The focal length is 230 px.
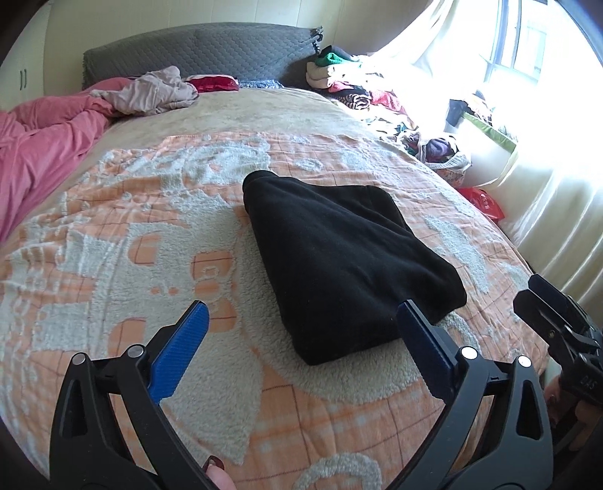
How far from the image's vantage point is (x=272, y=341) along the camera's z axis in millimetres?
189

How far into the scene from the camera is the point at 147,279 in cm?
21.5

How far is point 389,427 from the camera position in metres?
0.141

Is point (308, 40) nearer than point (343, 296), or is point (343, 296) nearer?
point (343, 296)

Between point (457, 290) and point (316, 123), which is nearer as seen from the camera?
point (457, 290)

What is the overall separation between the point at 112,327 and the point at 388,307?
0.258 metres

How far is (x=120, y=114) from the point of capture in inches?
27.73

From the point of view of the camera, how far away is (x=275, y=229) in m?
0.216

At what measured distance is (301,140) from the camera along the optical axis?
58.9cm

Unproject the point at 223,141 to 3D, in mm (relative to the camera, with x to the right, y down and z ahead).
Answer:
(-190, -244, 513)

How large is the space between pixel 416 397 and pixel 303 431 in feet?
0.361

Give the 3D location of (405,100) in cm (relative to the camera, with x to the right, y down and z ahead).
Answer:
(79.7, -106.9, 141.0)

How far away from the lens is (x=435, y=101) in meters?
1.382

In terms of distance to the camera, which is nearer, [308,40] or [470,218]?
[470,218]

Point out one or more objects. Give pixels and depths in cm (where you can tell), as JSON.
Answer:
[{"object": "curtain", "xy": [558, 211]}, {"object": "black garment", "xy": [339, 264], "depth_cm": 18.1}, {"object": "orange blanket", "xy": [113, 245], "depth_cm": 23.5}, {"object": "window", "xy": [528, 42]}]

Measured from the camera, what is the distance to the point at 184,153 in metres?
0.440

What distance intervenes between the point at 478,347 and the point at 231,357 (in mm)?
274

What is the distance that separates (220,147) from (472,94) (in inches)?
82.73
